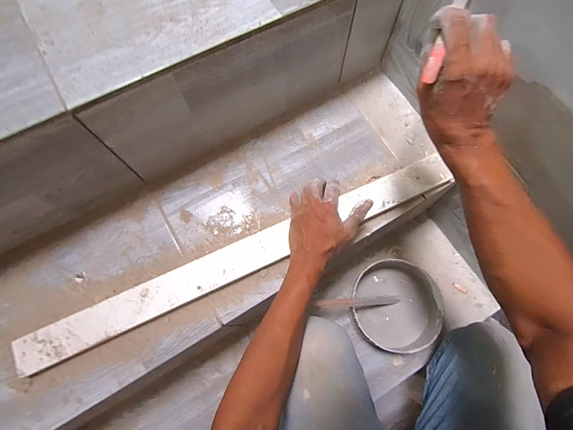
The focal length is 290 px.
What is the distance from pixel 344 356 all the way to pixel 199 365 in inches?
13.42

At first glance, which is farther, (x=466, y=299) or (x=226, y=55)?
(x=466, y=299)

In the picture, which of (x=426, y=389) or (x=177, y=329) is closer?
(x=177, y=329)

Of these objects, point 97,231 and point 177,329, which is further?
point 97,231

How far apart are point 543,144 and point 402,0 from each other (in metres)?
0.306

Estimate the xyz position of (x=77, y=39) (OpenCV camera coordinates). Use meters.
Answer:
(-0.247, -0.207, 0.371)

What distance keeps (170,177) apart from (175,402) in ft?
1.447

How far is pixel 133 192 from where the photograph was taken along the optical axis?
51.0cm

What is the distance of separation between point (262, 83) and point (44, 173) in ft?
1.064

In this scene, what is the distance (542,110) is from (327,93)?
0.340 metres

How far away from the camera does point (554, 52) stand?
0.330 meters

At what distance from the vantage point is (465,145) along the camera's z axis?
0.306 m

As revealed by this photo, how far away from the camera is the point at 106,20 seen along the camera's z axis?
1.264 ft

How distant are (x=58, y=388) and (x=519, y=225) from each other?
62.6 cm

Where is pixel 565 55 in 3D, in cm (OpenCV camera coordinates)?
(31.0, -17.6, 32.4)

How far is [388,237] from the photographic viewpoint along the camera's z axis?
2.175 ft

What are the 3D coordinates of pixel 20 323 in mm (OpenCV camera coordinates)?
(-405, 167, 460)

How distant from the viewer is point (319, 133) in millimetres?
551

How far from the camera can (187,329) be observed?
0.449 meters

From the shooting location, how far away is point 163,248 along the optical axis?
48.8 cm

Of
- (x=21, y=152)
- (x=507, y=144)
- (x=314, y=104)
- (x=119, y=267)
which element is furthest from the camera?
(x=314, y=104)

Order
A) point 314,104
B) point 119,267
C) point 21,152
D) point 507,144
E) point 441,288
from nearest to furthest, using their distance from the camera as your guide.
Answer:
point 21,152, point 507,144, point 119,267, point 314,104, point 441,288

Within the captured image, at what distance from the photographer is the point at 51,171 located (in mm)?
409
